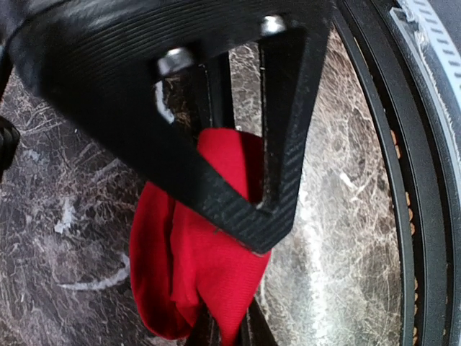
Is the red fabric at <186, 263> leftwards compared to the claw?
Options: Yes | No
Yes

